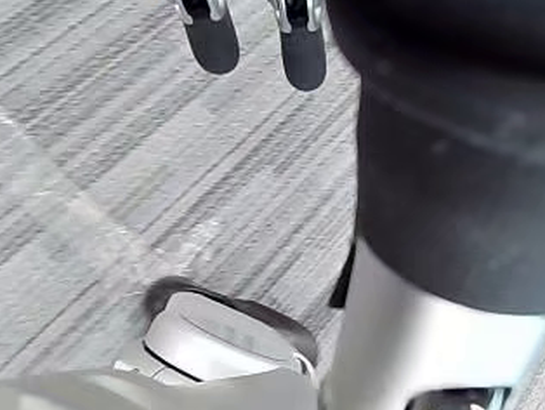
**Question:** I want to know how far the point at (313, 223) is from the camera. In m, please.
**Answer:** 0.603

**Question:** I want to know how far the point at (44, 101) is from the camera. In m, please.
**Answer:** 0.566

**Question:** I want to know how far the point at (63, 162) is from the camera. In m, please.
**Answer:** 0.561

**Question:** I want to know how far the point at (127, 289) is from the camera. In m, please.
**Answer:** 0.554

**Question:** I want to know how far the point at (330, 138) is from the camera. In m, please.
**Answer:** 0.618

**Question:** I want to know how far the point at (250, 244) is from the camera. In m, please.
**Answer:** 0.582

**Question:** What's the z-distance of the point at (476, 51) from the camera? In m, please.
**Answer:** 0.045

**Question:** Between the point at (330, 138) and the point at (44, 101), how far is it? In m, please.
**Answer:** 0.297

